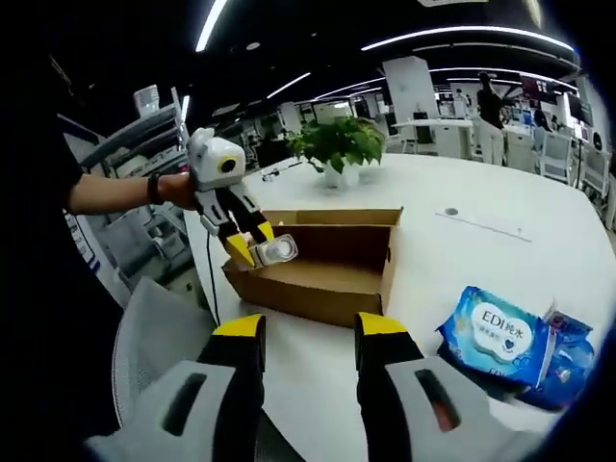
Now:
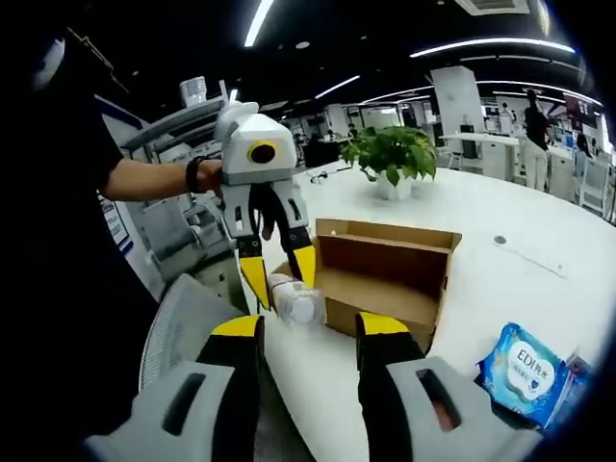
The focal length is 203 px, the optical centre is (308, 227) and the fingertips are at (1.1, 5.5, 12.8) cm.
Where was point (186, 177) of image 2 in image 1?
[147, 190]
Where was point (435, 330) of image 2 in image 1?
[382, 298]
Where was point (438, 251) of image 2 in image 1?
[381, 226]
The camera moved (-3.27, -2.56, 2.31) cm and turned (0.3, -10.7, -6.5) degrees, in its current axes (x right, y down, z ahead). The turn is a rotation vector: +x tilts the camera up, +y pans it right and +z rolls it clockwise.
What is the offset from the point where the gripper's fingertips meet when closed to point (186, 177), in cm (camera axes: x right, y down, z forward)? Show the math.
Match in image 1: (147, 190)
Lens distortion: too large to triangulate
Depth ≈ 25.2 cm
Right of the camera ≈ -17.9 cm
Down from the camera ≈ -7.4 cm
Offset = (right, down, depth) − fingertips = (-17.9, -7.4, 25.2) − (1.1, 5.5, 12.8) = (-19.0, -12.9, 12.4) cm
Between the fingers? no
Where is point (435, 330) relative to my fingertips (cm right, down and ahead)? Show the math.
Match in image 1: (382, 298)
Lens distortion: too large to triangulate
Depth ≈ 18.6 cm
Right of the camera ≈ 15.2 cm
Down from the camera ≈ 12.4 cm
Offset = (right, down, depth) − fingertips = (15.2, 12.4, 18.6) − (1.1, 5.5, 12.8) = (14.1, 6.9, 5.8) cm
Between the fingers? no
